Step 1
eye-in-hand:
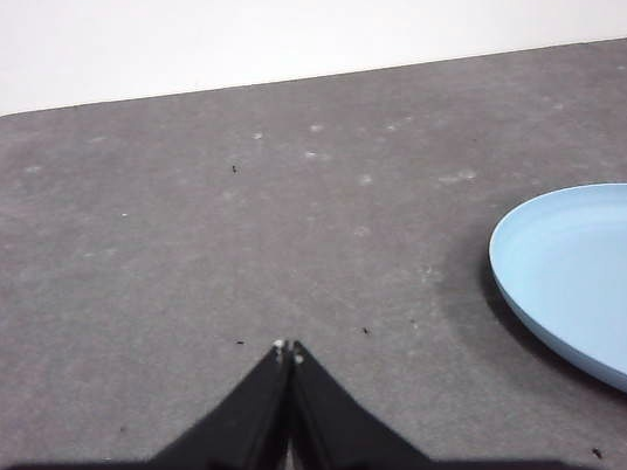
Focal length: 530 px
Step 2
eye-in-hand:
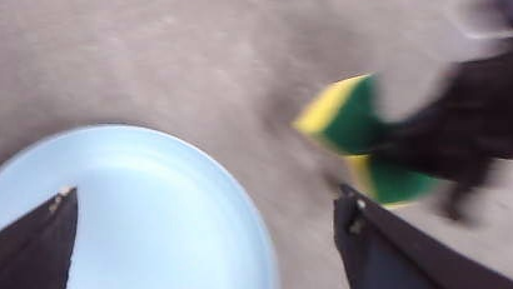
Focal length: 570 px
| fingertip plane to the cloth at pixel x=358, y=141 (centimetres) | 27 |
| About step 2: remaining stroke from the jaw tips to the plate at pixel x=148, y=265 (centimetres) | 20 |
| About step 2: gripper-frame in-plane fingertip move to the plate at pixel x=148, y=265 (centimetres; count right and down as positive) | -4, 17 |
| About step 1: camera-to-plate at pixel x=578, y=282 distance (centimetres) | 32 |
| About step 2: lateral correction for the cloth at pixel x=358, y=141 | right |
